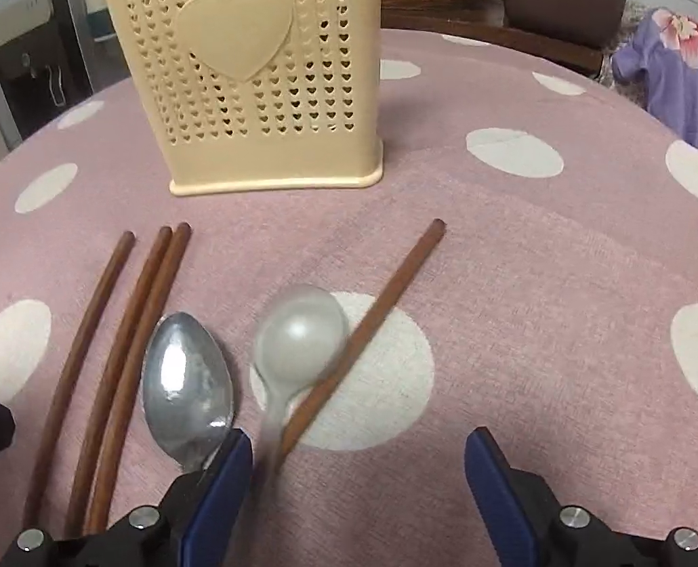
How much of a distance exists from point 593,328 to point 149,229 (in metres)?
0.24

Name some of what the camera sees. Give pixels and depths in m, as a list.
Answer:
- metal spoon [186,378]: 0.135 m
- single chopstick [379,310]: 0.170 m
- cream perforated utensil holder [257,93]: 0.198 m
- pale spoon [301,337]: 0.151 m

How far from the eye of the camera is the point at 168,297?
0.19m

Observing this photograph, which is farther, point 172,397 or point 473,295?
point 473,295

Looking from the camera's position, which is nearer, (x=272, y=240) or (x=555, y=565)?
(x=555, y=565)

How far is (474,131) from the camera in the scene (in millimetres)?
284

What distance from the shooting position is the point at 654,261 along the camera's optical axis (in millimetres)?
187

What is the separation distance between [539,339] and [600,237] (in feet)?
0.29

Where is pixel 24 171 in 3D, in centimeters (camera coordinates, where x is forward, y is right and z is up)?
(33.3, -34.4, 13.0)

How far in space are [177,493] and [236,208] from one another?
0.577 ft

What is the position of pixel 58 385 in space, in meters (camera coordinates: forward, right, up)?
(0.151, -0.132, -0.042)

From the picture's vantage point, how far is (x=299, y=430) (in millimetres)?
136

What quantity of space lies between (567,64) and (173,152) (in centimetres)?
67.5

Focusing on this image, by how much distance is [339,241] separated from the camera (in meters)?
0.20

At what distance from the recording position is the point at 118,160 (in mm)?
300

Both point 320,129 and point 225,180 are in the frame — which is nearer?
point 320,129

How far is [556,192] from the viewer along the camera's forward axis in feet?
0.75

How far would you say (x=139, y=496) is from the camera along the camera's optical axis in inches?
4.75
